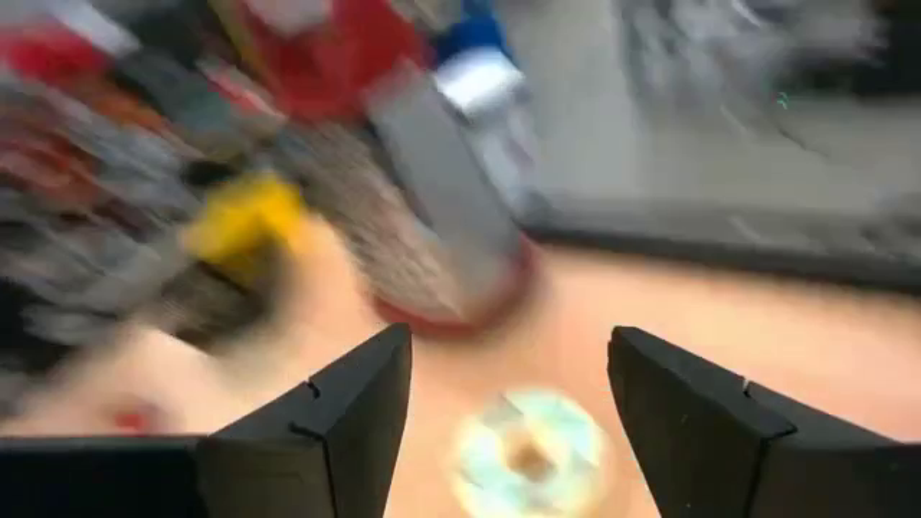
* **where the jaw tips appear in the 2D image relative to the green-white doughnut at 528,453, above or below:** Above
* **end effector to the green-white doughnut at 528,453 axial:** 3.5 inches
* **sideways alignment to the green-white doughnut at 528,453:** Right: 0.9 inches
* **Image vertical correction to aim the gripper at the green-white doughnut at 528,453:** Down
